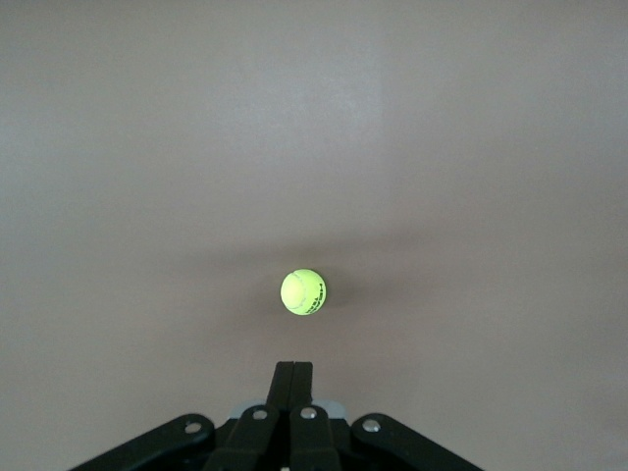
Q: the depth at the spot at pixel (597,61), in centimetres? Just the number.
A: 50.8
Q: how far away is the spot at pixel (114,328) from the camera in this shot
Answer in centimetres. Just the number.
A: 59.3
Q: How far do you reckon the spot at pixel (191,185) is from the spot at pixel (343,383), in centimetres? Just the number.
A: 38.5
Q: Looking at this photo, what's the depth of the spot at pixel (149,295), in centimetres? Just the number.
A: 58.1
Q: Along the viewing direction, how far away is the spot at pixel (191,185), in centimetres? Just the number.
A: 54.6
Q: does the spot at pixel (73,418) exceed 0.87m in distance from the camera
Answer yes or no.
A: No
